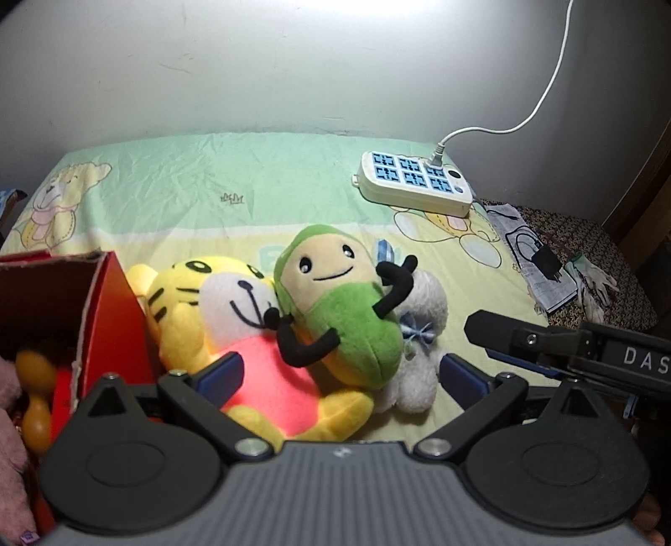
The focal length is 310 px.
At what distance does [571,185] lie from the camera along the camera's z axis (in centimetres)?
74.9

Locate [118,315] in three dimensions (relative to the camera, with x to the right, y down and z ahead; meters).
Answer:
(-0.127, 0.020, 0.140)

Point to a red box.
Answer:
[109,310]

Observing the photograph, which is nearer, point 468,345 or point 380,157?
point 468,345

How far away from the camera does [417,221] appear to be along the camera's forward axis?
1.348 ft

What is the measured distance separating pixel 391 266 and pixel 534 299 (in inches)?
10.95

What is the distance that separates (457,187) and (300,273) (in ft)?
1.063

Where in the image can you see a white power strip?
[415, 180]

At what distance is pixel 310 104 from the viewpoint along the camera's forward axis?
48.2 centimetres

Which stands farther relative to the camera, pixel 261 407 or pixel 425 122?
pixel 425 122

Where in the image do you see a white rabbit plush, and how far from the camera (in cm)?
(419, 336), 24.1 cm

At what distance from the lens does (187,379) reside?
0.093 m

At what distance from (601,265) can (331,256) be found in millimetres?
938

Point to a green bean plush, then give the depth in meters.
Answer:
(343,302), 0.194 meters

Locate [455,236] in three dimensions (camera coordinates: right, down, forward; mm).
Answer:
(151, -59, 409)

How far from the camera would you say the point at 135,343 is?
0.163 metres

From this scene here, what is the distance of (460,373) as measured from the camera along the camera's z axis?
0.375ft

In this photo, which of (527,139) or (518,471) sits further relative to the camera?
(527,139)

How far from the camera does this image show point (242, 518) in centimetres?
3.8

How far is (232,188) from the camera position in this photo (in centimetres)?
38.2

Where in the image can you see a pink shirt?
(269, 378)

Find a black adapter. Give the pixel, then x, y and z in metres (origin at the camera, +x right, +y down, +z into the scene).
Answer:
[545, 261], at (0.442, -0.041, 0.588)

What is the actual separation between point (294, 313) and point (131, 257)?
21.7cm
